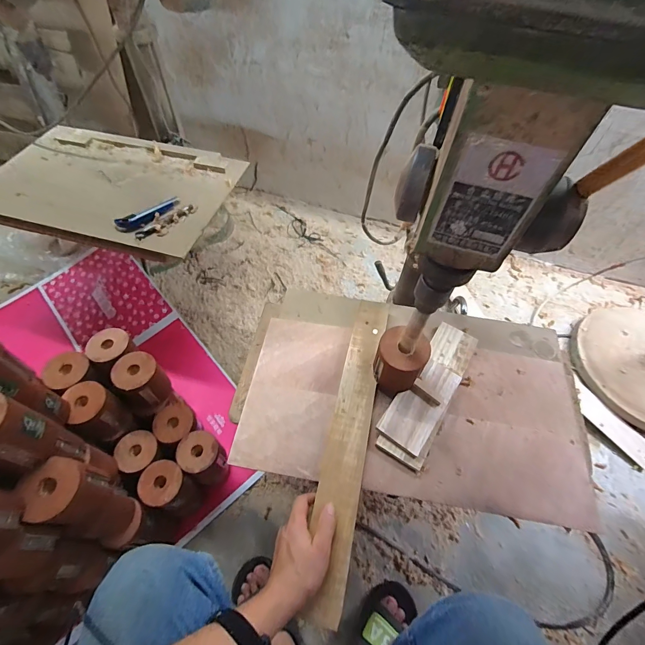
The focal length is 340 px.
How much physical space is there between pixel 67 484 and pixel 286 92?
1.109 meters

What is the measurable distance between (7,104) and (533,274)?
181.2 centimetres

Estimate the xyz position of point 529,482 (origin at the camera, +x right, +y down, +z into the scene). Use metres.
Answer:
(0.312, 0.241, 0.521)

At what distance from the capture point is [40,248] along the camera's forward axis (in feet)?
3.664

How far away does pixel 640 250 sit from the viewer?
3.456ft

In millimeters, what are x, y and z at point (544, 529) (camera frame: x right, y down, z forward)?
(504, 471, 783)

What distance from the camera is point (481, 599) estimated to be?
1.285 ft

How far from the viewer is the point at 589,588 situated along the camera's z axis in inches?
27.92

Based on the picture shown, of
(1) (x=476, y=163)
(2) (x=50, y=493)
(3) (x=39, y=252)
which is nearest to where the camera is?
(1) (x=476, y=163)

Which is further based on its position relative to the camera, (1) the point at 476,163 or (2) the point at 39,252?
(2) the point at 39,252

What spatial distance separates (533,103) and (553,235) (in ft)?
0.476

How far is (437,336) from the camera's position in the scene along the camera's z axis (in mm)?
647

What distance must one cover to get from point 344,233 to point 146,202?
0.673 metres

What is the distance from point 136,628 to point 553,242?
0.564 meters

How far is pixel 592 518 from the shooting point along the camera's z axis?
491mm

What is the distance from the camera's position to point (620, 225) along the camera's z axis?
1.022 m

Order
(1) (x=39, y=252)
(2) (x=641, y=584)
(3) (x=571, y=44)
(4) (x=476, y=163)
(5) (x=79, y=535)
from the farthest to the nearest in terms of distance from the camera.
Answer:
(1) (x=39, y=252), (2) (x=641, y=584), (5) (x=79, y=535), (4) (x=476, y=163), (3) (x=571, y=44)

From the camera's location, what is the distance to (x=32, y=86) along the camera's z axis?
3.144 feet

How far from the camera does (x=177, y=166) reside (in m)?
0.899

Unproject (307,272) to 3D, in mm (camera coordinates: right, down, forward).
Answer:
(-52, -170, 1172)

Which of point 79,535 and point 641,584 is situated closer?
point 79,535

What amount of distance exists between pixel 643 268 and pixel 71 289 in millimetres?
1821

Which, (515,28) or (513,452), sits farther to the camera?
(513,452)
